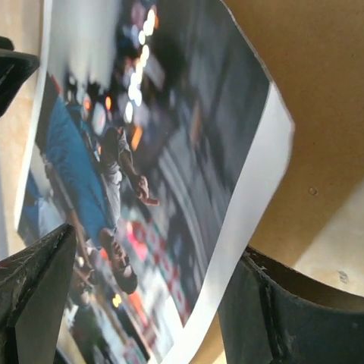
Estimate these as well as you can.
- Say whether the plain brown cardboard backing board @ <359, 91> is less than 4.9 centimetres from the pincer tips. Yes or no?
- No.
